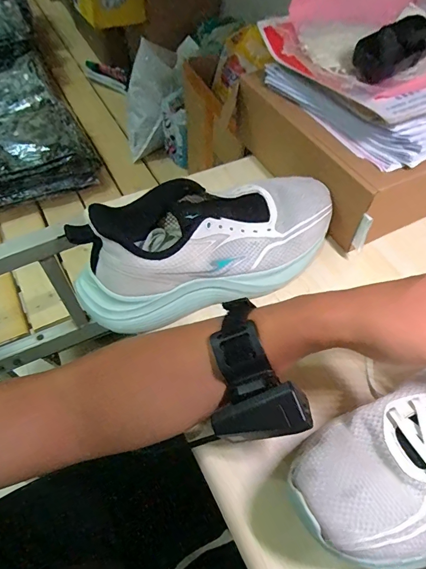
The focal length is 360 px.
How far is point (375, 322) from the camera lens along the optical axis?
24.5 cm

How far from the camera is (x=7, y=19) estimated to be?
1179mm

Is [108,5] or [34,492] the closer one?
[34,492]

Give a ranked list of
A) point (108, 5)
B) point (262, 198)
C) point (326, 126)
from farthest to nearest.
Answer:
point (108, 5)
point (326, 126)
point (262, 198)

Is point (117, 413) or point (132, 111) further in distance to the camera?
point (132, 111)

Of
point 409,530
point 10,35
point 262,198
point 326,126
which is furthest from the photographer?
point 10,35

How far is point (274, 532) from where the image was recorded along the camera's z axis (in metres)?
0.262

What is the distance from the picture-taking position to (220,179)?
0.532m

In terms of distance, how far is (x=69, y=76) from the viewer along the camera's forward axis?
126.8 cm

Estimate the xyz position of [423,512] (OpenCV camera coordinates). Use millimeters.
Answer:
(136, 148, 226)

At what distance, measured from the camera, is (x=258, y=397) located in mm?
260

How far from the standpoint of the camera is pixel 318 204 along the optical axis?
1.280ft

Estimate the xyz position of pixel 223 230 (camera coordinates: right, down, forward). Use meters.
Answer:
(0.009, -0.047, 0.342)

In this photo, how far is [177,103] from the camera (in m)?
0.972

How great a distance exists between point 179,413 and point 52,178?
82.9 cm

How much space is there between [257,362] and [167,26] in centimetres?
118.4

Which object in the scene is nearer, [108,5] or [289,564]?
[289,564]

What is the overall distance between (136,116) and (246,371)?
0.948 m

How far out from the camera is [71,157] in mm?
935

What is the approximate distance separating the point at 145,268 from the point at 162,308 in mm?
51

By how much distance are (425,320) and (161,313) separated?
0.216 metres

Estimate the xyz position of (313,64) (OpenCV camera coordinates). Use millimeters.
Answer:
(113, -245, 437)

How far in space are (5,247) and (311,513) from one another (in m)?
0.509
